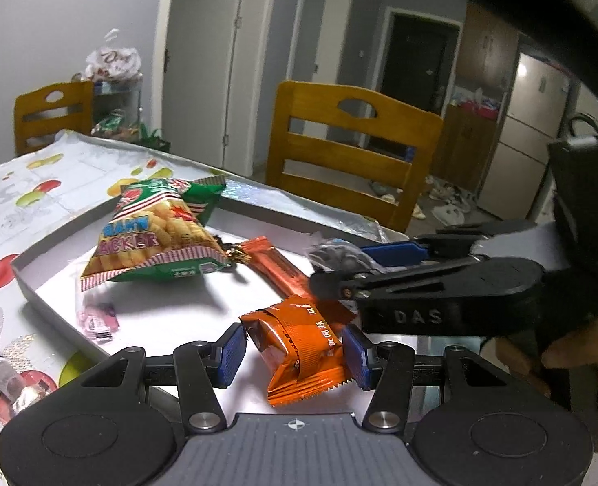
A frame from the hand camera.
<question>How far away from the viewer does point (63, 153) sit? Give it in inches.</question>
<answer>18.9 inches</answer>
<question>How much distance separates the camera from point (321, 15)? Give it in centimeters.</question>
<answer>266.7 centimeters</answer>
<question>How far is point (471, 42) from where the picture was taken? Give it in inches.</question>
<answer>96.0 inches</answer>
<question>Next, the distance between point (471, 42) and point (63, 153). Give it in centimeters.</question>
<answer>372.3 centimeters</answer>
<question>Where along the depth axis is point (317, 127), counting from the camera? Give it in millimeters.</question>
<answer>3198 millimeters</answer>
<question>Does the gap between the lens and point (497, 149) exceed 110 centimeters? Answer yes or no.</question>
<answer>yes</answer>
